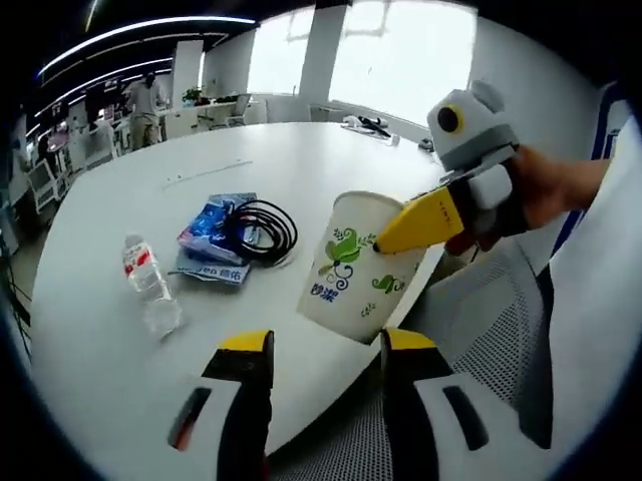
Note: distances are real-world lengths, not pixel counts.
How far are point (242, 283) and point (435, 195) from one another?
0.814ft

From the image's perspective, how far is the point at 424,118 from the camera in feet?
6.22

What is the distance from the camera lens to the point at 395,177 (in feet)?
2.27

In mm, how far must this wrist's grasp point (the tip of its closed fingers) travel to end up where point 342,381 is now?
117

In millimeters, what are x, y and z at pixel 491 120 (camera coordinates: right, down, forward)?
(125, -90, 106)

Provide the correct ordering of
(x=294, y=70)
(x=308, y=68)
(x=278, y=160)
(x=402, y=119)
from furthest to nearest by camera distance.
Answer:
(x=294, y=70), (x=308, y=68), (x=402, y=119), (x=278, y=160)

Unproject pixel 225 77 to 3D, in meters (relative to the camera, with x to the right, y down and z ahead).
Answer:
(-2.607, -4.106, 3.755)

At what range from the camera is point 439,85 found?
1.60 metres

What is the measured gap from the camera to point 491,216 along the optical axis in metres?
0.11

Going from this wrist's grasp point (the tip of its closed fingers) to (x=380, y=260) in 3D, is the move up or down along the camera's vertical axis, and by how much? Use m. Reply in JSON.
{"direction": "up", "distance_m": 0.039}

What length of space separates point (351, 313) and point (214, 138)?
3.224 ft

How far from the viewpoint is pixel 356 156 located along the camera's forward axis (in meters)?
0.81

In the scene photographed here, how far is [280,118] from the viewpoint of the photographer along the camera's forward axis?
5.168 feet

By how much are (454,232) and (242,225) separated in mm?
302

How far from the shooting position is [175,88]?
314.3 cm

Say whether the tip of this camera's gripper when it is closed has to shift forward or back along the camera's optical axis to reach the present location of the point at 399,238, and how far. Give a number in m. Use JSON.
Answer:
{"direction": "back", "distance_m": 0.021}

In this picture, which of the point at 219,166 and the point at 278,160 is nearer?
the point at 219,166

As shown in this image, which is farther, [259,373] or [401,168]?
[401,168]

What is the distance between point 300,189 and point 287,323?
1.107ft

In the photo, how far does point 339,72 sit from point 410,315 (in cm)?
308.4

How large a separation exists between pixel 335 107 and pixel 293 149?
230.8 centimetres

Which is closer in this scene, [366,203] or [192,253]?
[366,203]

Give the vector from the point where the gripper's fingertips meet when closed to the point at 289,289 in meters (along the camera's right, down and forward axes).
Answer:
(-0.047, 0.016, 0.145)

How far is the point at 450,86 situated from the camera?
1.53 m

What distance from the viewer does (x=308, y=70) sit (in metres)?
2.50

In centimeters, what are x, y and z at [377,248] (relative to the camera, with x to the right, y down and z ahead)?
(2.6, 0.5, 10.6)

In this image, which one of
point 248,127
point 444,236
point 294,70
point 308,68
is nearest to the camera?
point 444,236
